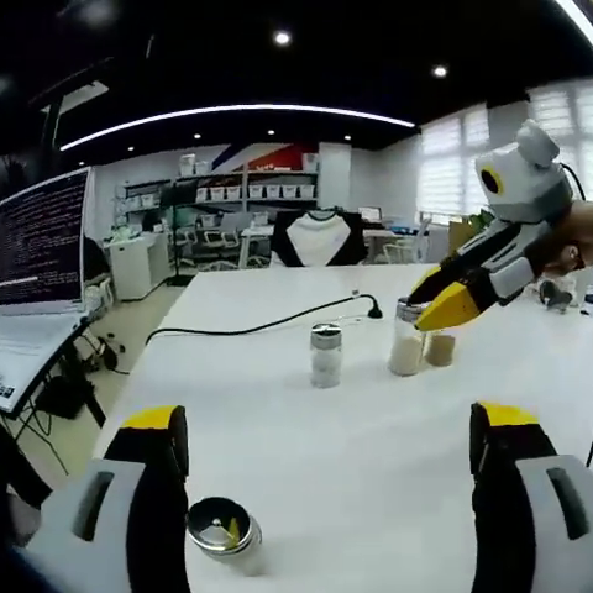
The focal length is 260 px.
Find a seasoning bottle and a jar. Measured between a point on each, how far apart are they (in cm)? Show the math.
Seasoning bottle: at (409, 340), depth ≈ 38.9 cm
Jar: at (441, 340), depth ≈ 42.4 cm
Difference across the image ≈ 7.3 cm
Depth difference = 42.4 - 38.9 = 3.5 cm
Straight-line distance = sqrt(difference across the image^2 + depth difference^2) = sqrt(7.3^2 + 3.5^2) = 8.1 cm
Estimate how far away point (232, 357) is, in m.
0.44
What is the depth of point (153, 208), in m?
4.07
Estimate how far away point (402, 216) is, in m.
4.65
